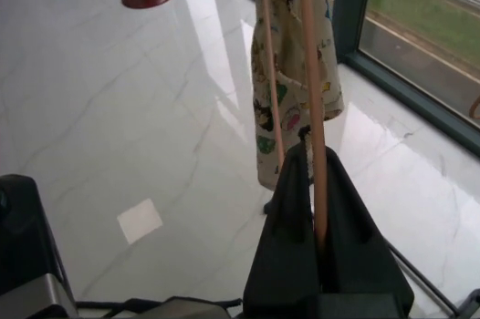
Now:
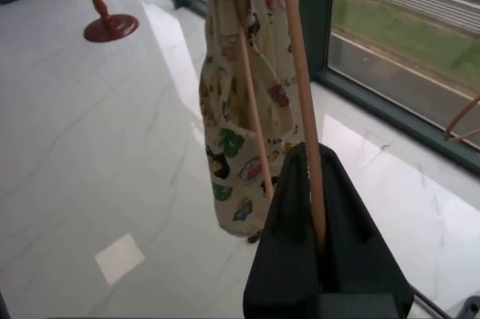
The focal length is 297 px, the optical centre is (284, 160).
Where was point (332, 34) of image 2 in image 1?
[366, 17]
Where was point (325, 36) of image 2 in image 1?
[359, 17]
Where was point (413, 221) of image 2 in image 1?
[429, 211]
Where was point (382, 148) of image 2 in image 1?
[405, 136]
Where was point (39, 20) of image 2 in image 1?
out of view
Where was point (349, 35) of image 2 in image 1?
[384, 20]
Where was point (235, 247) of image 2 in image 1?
[251, 216]
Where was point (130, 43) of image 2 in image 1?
[165, 11]
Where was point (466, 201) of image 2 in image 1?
out of view
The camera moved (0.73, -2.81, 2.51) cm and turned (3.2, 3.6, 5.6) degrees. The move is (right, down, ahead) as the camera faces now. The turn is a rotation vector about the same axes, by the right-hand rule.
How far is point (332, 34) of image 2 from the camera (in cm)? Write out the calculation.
Same point in image 1: (366, 17)
Lens distortion: small
Without the rotation = (366, 17) rotated by (-3.2, -3.6, -5.6) degrees = (332, 33)
Parallax in y = 33 - 34 = -1 px, too small to triangulate
Estimated depth ~ 159.9 cm
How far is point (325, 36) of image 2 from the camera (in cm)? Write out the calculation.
Same point in image 1: (359, 17)
Lens distortion: small
Without the rotation = (359, 17) rotated by (-3.2, -3.6, -5.6) degrees = (325, 33)
Parallax in y = 33 - 36 = -3 px, too small to triangulate
Estimated depth ~ 159.8 cm
